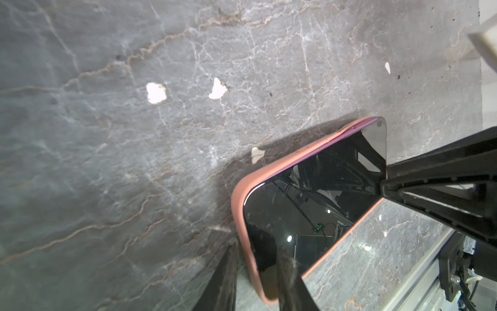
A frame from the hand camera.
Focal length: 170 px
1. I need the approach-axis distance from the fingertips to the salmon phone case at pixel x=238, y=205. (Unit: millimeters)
That'd be 5 millimeters.
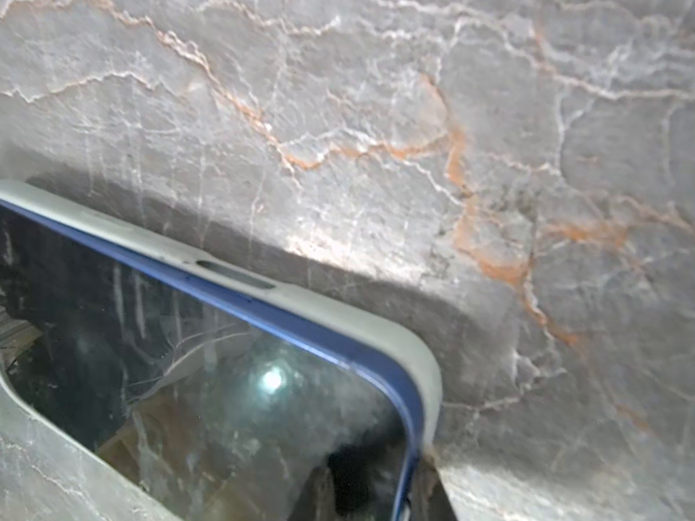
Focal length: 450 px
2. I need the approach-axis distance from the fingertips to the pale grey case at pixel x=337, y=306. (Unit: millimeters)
That'd be 22 millimeters.
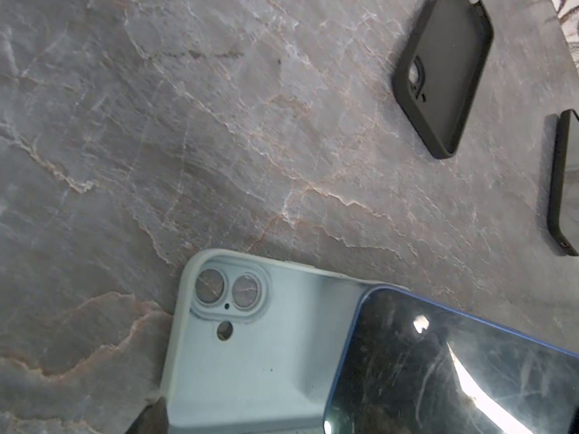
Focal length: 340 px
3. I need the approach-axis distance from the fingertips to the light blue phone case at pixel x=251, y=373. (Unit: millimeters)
That'd be 50 millimeters.
